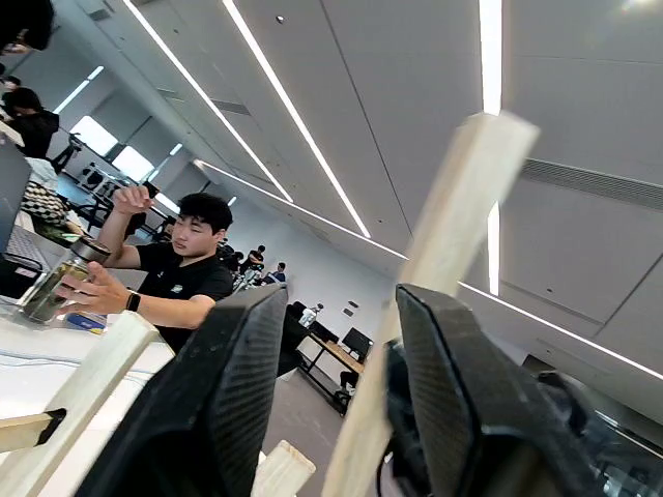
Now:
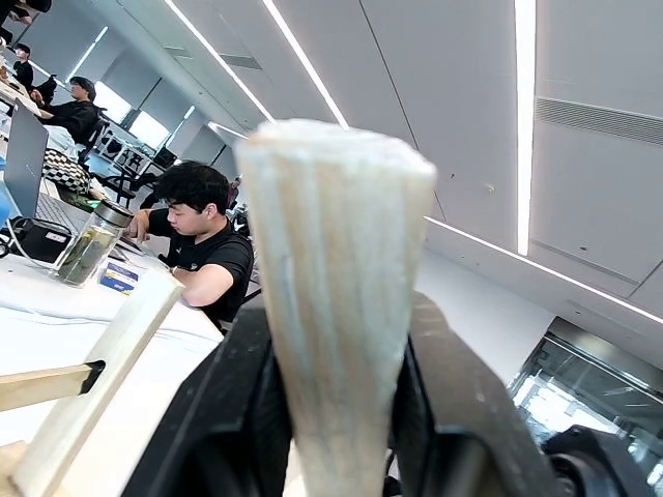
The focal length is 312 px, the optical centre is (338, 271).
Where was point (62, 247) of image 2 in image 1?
[31, 283]
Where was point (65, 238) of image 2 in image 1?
[36, 273]
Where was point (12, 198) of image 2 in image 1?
out of view
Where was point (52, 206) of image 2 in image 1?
[25, 239]
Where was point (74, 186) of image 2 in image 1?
[49, 219]
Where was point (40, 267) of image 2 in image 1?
[5, 303]
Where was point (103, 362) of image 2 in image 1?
[64, 411]
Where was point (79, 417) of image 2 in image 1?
[35, 469]
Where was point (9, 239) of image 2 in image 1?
out of view
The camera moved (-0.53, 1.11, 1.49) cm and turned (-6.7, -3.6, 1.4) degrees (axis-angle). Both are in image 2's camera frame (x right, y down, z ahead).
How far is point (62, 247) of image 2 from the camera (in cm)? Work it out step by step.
Same point in image 1: (31, 283)
Lens distortion: small
With the camera's turn undone = (31, 283) rotated by (6.7, 3.6, -1.4) degrees = (67, 254)
Shift in y = 254 - 247 = 7 px, too small to triangulate
Depth ≈ 67.8 cm
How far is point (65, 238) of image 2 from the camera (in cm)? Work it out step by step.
Same point in image 1: (36, 273)
Lens distortion: small
With the camera's turn undone = (36, 273) rotated by (6.7, 3.6, -1.4) degrees = (70, 244)
Shift in y = 244 - 238 = 6 px, too small to triangulate
Depth ≈ 67.7 cm
